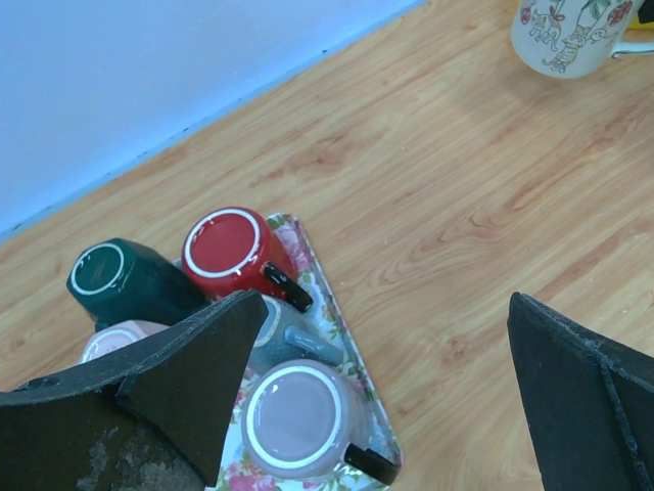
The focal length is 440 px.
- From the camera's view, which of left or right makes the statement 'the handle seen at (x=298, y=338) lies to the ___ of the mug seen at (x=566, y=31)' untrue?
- Right
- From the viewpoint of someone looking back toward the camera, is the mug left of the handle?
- Yes
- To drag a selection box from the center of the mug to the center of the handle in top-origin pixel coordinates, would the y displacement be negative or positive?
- Positive
